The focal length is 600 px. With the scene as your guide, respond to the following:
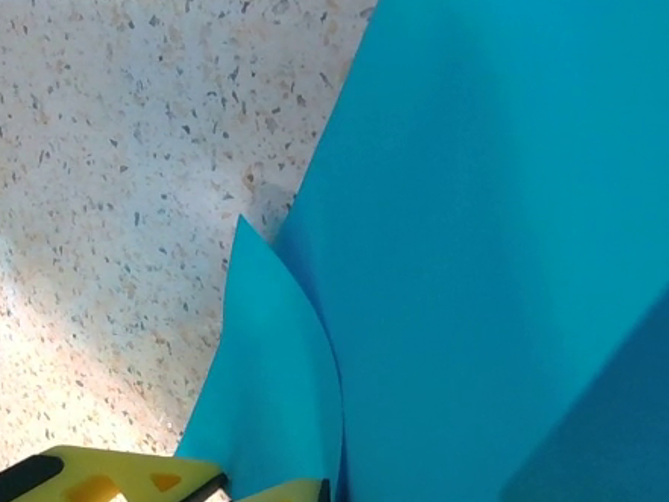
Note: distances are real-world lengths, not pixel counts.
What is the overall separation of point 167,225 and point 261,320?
0.163 ft

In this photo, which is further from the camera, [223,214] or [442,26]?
[223,214]

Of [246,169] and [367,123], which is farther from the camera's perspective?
[246,169]

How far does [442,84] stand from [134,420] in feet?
0.52

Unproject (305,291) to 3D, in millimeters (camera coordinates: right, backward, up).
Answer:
(-6, -123, -9)

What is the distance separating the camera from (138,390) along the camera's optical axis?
0.636 feet

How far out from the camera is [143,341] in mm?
185

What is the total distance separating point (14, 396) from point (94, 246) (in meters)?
0.11

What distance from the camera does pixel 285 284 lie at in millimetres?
126

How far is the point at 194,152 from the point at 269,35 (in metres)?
0.04

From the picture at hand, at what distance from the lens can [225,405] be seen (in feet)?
0.47

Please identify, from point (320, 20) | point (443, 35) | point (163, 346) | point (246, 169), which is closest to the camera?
point (443, 35)

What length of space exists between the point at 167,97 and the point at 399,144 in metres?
0.07

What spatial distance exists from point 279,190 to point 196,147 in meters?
0.03

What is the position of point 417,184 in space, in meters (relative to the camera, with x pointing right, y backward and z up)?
(0.014, -0.104, 0.011)

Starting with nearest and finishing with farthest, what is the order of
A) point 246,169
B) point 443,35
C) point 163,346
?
point 443,35 < point 246,169 < point 163,346

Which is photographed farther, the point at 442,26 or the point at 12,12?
the point at 12,12

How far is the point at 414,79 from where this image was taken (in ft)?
0.34

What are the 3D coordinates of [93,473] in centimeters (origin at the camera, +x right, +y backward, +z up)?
(-5.3, -12.8, -4.9)

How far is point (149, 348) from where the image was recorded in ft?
0.60

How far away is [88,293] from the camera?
0.644 ft

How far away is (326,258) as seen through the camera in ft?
0.39

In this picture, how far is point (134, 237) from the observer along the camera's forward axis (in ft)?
0.57
